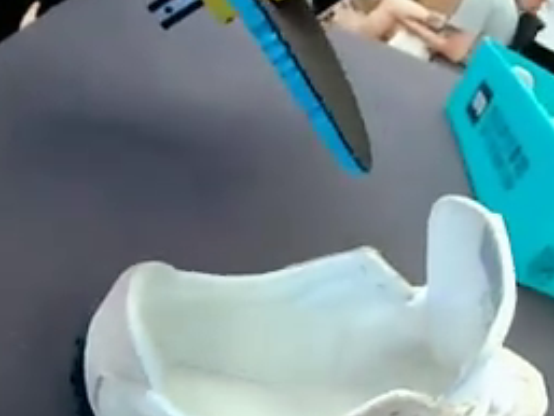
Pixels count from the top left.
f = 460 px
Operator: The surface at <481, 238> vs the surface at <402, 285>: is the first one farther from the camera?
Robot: no
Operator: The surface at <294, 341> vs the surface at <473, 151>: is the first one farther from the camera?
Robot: no
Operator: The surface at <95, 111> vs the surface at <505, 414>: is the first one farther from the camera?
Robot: yes
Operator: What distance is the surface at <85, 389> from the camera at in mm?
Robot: The depth is 231 mm.
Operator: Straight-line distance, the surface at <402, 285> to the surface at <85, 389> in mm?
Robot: Estimated: 185 mm.
